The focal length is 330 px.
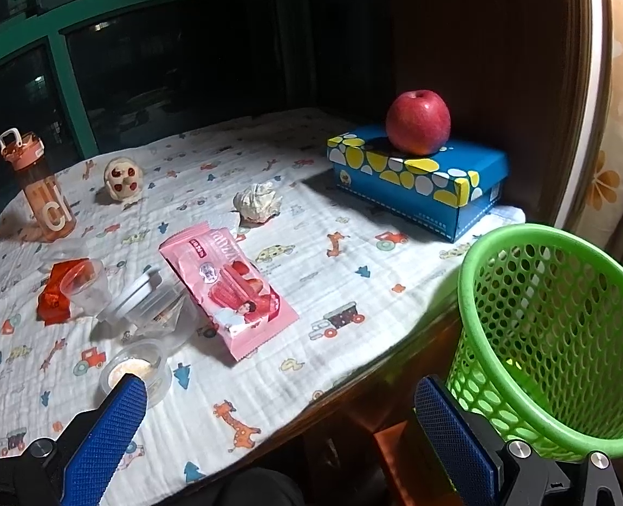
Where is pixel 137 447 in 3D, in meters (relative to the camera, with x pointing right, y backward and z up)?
(-0.141, -0.213, -0.158)

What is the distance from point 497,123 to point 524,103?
59 millimetres

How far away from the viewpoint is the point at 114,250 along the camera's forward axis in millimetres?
451

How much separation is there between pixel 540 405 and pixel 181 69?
40.47 inches

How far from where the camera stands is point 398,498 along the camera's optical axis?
15.51 inches

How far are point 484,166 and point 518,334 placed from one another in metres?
0.235

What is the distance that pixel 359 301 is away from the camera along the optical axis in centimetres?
33.1

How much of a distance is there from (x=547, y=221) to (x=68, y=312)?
0.685 metres

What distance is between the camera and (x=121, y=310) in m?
0.288

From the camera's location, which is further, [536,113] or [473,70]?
[473,70]

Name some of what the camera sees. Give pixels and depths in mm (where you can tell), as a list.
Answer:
- blue tissue box [419,178]: 380 mm
- apple [419,121]: 366 mm
- green mesh basket [565,340]

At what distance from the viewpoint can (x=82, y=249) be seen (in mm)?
463

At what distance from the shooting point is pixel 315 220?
1.512 feet

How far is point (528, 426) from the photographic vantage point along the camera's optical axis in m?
0.178

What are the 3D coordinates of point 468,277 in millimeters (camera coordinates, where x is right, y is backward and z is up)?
(138, -269, -19)

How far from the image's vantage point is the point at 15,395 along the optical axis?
0.797 ft

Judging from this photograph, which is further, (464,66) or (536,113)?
(464,66)

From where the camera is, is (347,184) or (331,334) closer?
(331,334)
